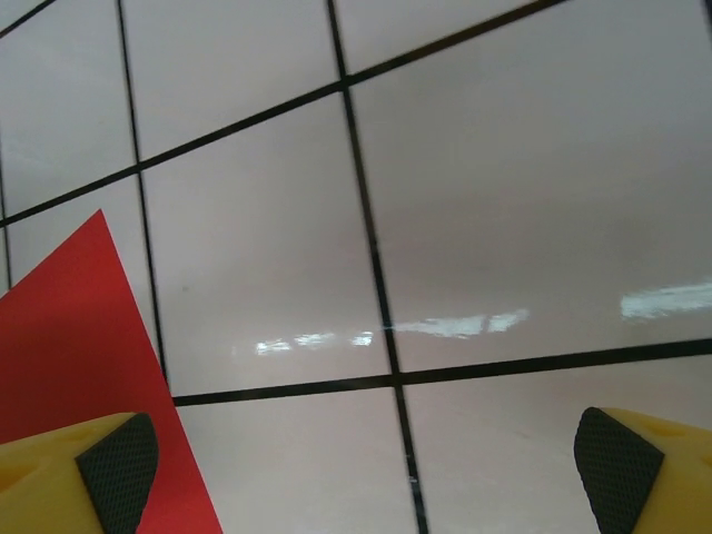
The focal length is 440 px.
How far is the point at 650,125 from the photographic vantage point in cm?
11.3

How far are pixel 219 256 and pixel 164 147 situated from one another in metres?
0.055

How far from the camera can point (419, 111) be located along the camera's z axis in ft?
0.452

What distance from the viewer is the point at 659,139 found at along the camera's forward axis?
0.112m

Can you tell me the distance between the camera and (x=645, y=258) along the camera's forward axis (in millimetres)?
113

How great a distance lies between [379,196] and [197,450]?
0.121m

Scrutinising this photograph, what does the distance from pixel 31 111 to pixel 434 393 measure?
0.777 feet

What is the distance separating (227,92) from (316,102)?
41 mm

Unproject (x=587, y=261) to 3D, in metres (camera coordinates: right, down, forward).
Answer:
(0.063, -0.003, 0.118)

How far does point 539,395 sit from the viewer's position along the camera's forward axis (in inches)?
4.81

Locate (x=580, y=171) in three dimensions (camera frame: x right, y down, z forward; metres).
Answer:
(0.061, -0.027, 0.119)

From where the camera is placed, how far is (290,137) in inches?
6.17

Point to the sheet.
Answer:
[78, 346]

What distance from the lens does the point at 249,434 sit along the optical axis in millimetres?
161

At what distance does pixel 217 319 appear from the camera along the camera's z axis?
168 mm

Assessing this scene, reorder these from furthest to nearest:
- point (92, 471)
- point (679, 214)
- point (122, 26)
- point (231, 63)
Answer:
point (122, 26), point (231, 63), point (679, 214), point (92, 471)

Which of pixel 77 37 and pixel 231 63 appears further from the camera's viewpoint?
pixel 77 37

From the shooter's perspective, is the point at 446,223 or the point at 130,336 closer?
the point at 446,223
